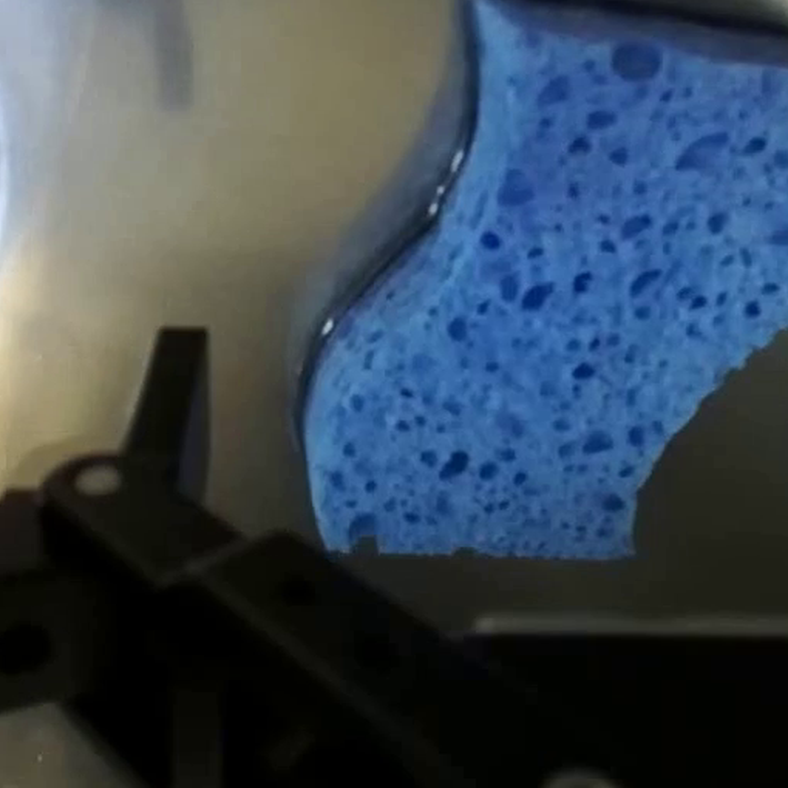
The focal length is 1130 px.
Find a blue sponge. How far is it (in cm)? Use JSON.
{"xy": [584, 264], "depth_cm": 18.8}
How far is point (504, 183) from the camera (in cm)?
17.7
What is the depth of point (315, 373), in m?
0.216
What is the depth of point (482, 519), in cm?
22.3
